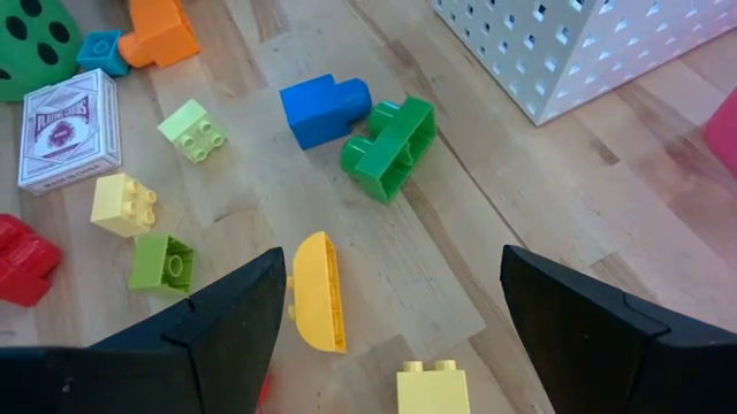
The answer for where the green brick near (190, 130) is vertically in the image relative to the white basket near (561, 50) is down.
Given the location of the green brick near (190, 130), the move that brings the blue brick near (326, 105) there in camera terms is 0.095 meters left, 0.015 meters down and 0.009 meters forward.
The green brick near (190, 130), when compared with the white basket near (561, 50) in the photo, sits on the left.
